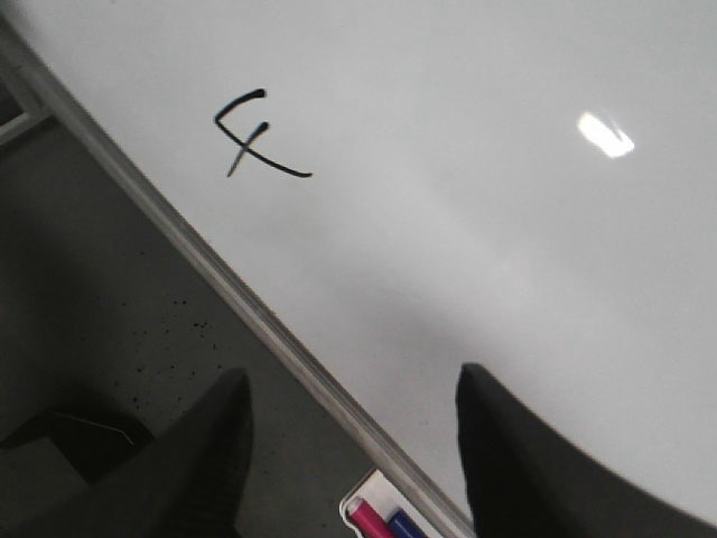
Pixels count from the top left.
(1) How much left-right adjustment before the fingers are lined up with the whiteboard seen at (464, 226) (millimetres)?
Solution: right: 48 millimeters
(2) Ignoring left-right and up-down, how far ahead of the fingers along the tool axis is the whiteboard seen at (464, 226) (millimetres)?
Solution: approximately 140 millimeters
